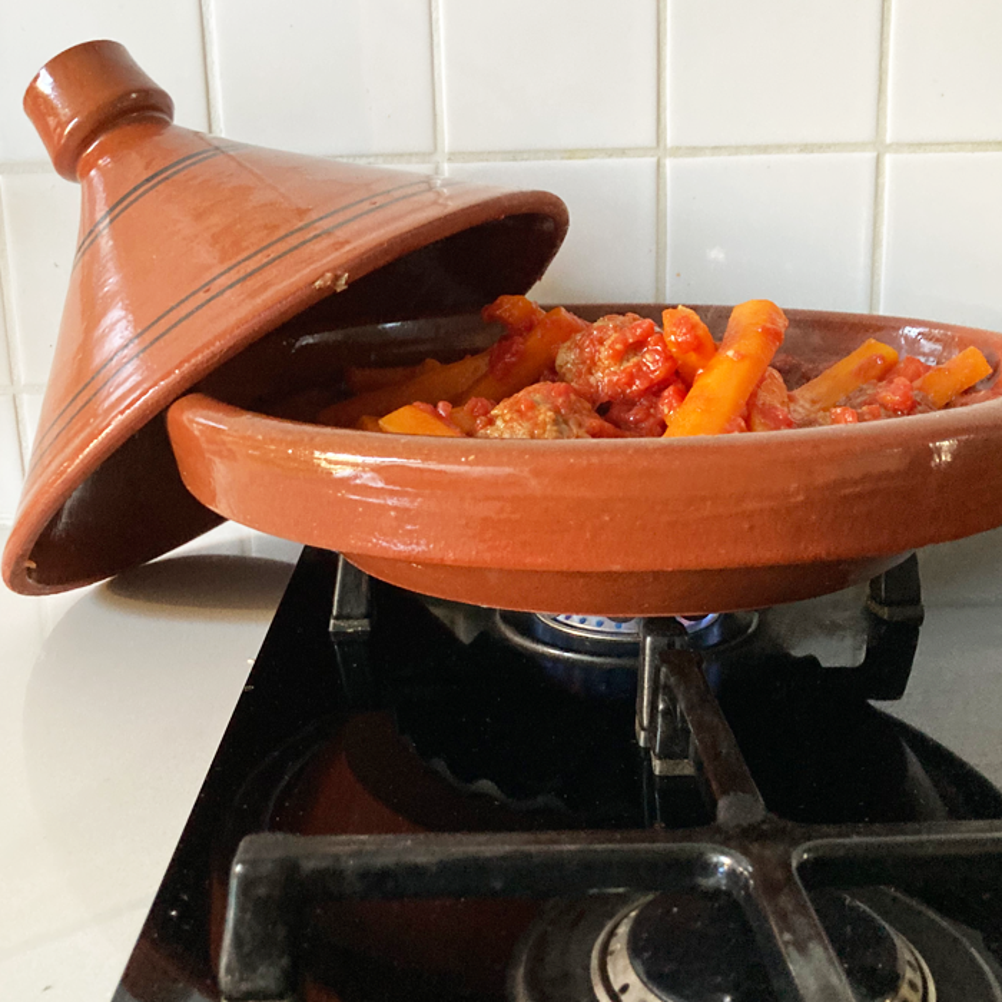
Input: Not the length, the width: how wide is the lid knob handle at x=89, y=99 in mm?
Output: Roughly 42 millimeters
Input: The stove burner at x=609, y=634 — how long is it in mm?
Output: Roughly 86 millimeters
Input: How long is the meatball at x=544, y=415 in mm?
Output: Roughly 43 millimeters
